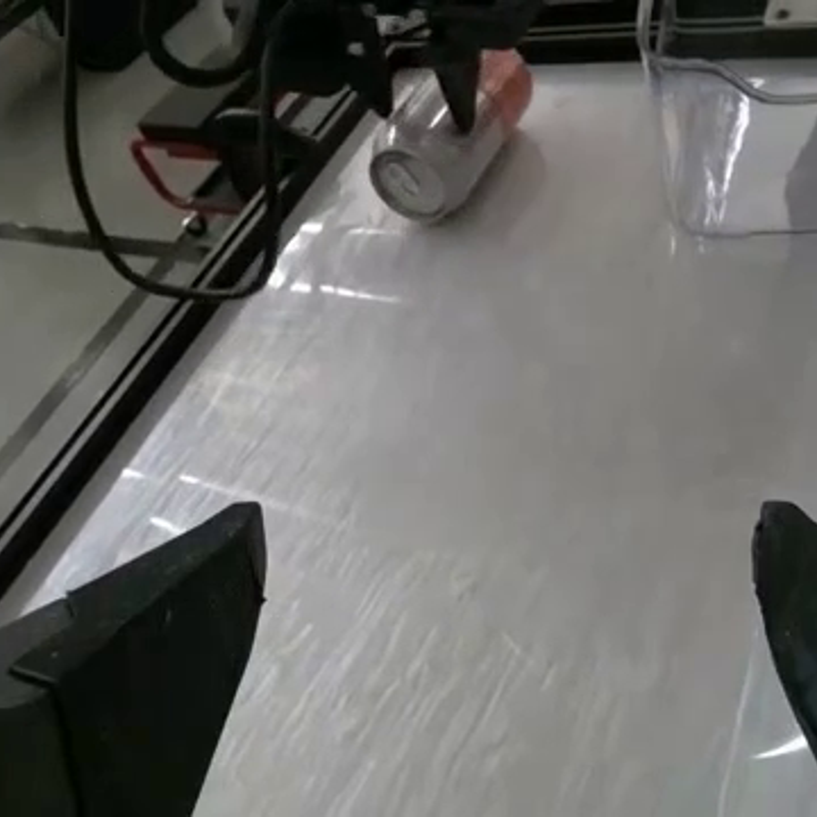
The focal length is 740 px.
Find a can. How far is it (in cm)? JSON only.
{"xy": [432, 159], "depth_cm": 43.5}
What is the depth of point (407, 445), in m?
0.375
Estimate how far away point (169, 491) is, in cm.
39.8
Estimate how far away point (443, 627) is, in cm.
31.1
